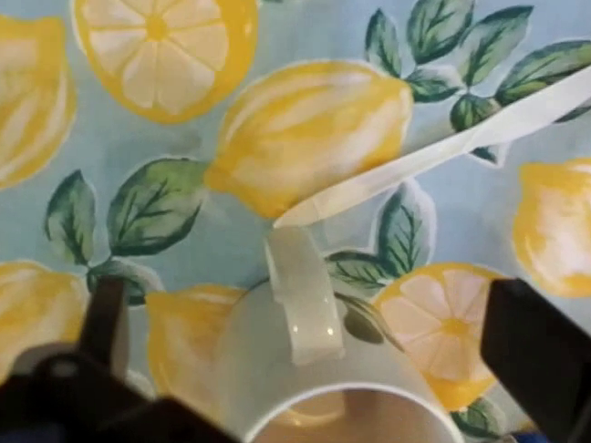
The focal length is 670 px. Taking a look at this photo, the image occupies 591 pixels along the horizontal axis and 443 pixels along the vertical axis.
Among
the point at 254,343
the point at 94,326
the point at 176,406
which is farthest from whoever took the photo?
the point at 254,343

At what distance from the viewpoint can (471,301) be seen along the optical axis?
330 millimetres

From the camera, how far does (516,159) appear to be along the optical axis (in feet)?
1.021

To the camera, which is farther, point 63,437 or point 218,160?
point 218,160

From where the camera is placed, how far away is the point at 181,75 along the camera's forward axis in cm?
27.7

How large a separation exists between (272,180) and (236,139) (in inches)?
0.96

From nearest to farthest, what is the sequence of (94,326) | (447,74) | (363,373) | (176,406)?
(176,406) < (94,326) < (363,373) < (447,74)

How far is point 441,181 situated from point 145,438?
24.1 cm

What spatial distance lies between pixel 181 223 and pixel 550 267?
6.73 inches

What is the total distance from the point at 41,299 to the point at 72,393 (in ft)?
0.683

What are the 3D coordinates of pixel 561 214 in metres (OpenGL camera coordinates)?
(0.117, 0.003, -0.323)

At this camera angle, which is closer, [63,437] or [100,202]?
[63,437]

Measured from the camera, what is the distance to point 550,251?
12.92 inches

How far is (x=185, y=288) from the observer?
0.306 metres

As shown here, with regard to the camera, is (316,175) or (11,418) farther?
(316,175)

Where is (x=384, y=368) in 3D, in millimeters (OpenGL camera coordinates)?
(32, -55, -260)

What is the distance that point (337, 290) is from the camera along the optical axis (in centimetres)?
31.8

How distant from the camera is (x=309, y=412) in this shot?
311 millimetres

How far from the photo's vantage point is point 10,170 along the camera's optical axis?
27.6cm

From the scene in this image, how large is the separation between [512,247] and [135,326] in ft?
0.580

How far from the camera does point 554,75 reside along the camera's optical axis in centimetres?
30.4

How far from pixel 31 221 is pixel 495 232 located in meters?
0.209

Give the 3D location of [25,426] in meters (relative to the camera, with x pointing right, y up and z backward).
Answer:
(-0.044, -0.034, -0.105)
